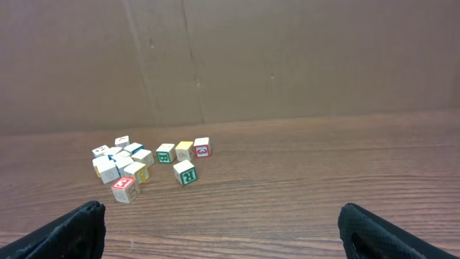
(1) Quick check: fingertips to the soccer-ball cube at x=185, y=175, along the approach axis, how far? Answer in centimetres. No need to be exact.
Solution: 27 centimetres in the pointing direction.
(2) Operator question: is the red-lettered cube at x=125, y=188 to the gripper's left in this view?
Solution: yes
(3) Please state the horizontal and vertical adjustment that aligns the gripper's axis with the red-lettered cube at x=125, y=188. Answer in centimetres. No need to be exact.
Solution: It's 17 centimetres left and 18 centimetres down.
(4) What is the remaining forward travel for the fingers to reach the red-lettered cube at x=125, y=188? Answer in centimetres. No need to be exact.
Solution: Roughly 23 centimetres ahead of the tips.
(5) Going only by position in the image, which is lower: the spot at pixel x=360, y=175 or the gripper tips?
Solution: In the image, the gripper tips appear lower than the spot at pixel x=360, y=175.
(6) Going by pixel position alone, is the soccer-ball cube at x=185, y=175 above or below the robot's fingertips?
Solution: In the picture, the soccer-ball cube at x=185, y=175 is above the robot's fingertips.
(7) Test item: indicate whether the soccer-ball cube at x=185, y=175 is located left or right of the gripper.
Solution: The answer is left.
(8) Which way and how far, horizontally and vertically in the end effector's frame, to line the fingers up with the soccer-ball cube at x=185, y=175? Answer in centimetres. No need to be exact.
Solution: The gripper should go 8 centimetres left and 17 centimetres down.
